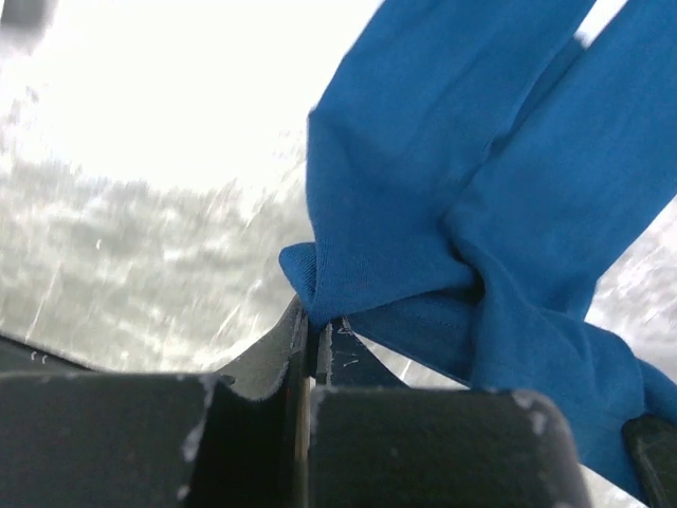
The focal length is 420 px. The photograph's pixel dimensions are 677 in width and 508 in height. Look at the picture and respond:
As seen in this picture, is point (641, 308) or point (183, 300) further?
point (641, 308)

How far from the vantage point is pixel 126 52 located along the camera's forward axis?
0.207m

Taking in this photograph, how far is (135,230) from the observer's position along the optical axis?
23.7 centimetres

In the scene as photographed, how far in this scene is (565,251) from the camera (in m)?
0.243

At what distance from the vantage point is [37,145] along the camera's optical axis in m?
0.219

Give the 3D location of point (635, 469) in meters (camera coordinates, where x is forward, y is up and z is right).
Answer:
(0.162, -0.084, 0.118)

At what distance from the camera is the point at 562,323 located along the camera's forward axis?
0.183m

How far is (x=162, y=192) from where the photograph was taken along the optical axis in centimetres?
23.1

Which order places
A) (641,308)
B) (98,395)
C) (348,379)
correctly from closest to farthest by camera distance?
1. (98,395)
2. (348,379)
3. (641,308)

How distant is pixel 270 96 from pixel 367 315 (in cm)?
13.0

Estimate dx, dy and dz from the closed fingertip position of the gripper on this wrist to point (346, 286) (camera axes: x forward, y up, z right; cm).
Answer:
(-0.7, 0.8, 0.9)

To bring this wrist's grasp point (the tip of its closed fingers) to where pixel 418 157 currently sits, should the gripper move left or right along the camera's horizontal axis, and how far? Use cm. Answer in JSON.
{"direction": "right", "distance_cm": 5.0}

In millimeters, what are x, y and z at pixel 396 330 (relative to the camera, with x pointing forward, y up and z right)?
(166, -30, 24)

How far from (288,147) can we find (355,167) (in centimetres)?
3.9

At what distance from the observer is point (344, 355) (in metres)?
0.092

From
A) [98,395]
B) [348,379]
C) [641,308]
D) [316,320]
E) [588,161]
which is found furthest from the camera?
[641,308]

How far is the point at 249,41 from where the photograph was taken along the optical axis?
0.686 ft

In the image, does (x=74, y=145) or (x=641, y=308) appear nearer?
(x=74, y=145)

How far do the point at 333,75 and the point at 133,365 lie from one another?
0.215 meters

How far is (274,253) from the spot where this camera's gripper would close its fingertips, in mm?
104

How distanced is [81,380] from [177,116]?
8.37 inches

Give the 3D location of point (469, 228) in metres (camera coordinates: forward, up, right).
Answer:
(0.230, 0.016, 0.073)

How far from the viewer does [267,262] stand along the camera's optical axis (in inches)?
9.76

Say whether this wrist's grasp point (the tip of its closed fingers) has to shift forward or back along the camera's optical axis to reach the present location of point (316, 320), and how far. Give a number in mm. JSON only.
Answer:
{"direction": "back", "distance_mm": 32}

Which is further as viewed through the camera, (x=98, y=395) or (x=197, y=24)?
(x=197, y=24)

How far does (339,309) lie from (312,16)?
158 millimetres

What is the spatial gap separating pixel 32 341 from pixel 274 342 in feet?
0.774
